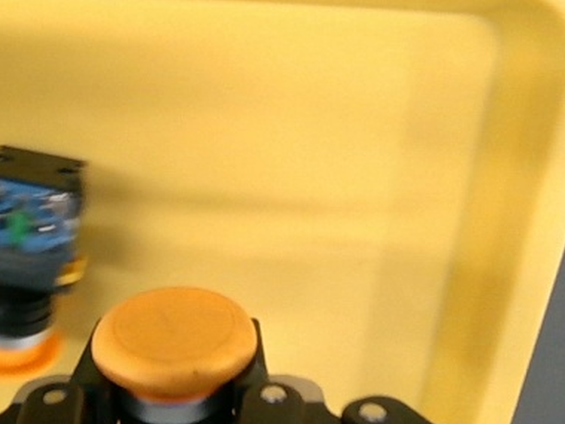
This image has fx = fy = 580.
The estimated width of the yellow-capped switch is 0.037 metres.
